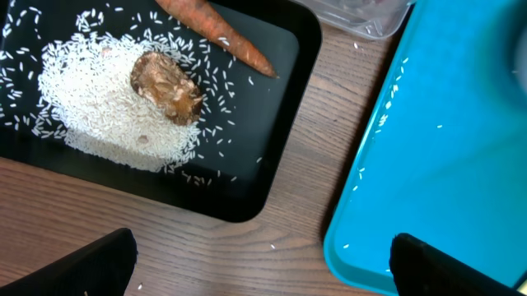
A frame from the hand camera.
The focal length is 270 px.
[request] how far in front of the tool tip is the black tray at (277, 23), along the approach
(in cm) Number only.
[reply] 19.3
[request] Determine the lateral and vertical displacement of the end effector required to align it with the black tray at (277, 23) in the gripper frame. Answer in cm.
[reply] right 1.2; up 6.8
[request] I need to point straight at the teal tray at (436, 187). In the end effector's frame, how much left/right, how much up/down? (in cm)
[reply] right 18.4; down 8.9
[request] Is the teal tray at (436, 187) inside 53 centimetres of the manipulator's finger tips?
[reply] yep
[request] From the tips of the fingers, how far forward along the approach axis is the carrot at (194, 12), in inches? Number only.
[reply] 6.7
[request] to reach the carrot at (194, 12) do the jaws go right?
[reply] nope
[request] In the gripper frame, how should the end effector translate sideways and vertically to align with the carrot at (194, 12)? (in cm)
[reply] left 5.6; up 7.7
